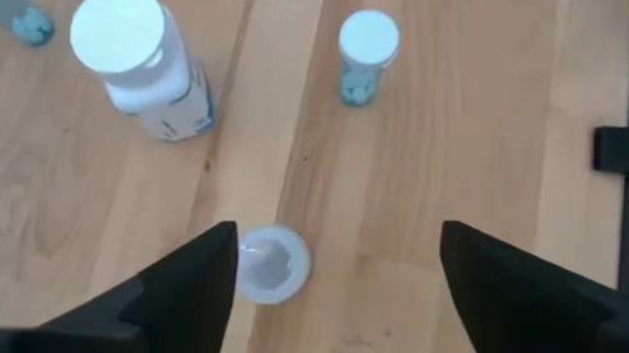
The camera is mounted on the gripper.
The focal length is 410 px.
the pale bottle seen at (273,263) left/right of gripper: left
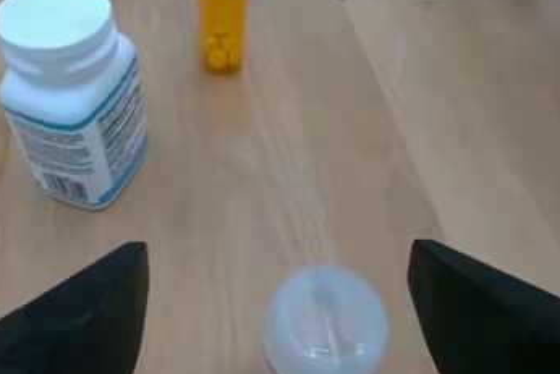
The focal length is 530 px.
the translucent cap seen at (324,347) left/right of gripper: right
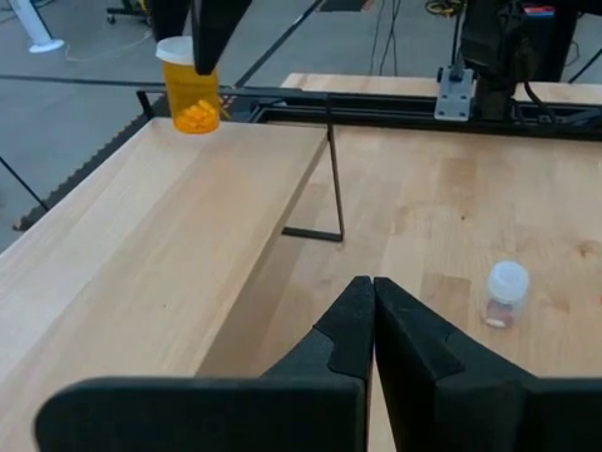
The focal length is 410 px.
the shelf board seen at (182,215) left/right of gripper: left
